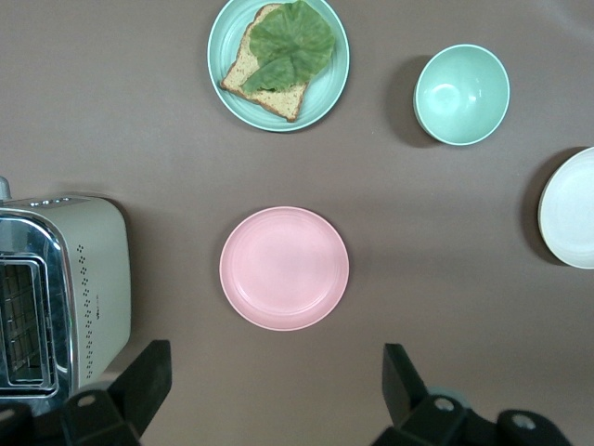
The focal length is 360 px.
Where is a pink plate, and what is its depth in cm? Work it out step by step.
Location: (283, 257)
Opposite edges: (220, 268), (348, 268)
Apparent size = 348 − 220 = 128 px
Physical size ≈ 20.0 cm
Distance = focal length × physical size / apparent size = 360 × 20.0 / 128 = 56.2 cm
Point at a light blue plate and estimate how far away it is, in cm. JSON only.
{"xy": [322, 93], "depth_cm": 52.6}
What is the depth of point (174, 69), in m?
0.516
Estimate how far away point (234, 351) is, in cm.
59.5
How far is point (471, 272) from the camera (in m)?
0.595
